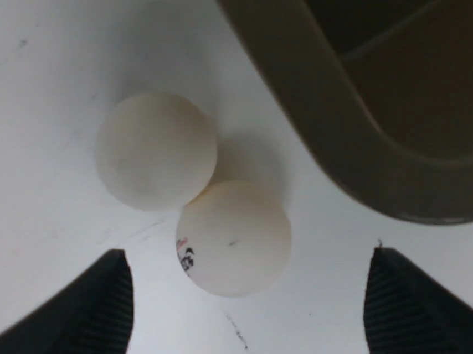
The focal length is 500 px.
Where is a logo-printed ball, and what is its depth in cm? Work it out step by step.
Position in the image: (233, 238)
Edge pixels: (233, 180), (233, 297)
Size in the image = 297 - 180 = 117 px
Physical size ≈ 3.9 cm
Distance from the camera = focal length · physical size / size in the image = 500 · 3.9 / 117 = 16.7 cm
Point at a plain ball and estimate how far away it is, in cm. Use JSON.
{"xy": [157, 150], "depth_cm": 15.2}
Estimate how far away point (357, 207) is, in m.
0.196
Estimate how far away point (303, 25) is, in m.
0.098
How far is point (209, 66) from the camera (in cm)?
18.4
